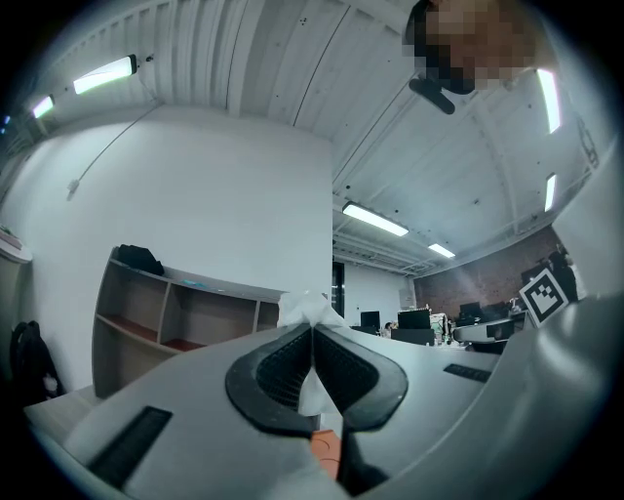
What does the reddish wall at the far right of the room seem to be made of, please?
It looks like brick.
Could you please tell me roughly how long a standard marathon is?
About 42.2 kilometres.
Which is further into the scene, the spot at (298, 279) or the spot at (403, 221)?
the spot at (403, 221)
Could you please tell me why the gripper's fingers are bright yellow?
The gripper's fingers are actually black, not yellow.
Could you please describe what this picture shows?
A fisheye view from a gripper with dark jaws shows an office-like room with a shelf unit by a white wall, computer monitors in the background and bright ceiling lights.
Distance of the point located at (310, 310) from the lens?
10.9cm
